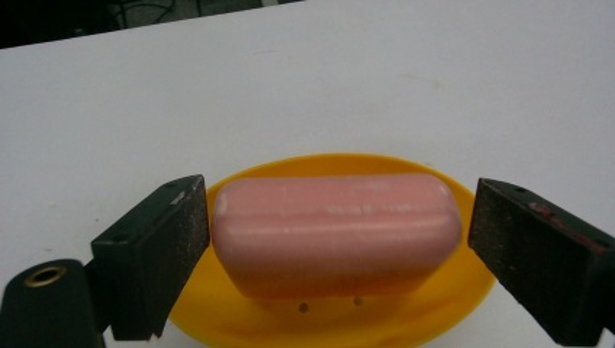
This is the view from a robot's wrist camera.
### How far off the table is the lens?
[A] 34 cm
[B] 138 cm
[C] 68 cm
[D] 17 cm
[D] 17 cm

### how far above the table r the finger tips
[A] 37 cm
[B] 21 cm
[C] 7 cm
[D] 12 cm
[C] 7 cm

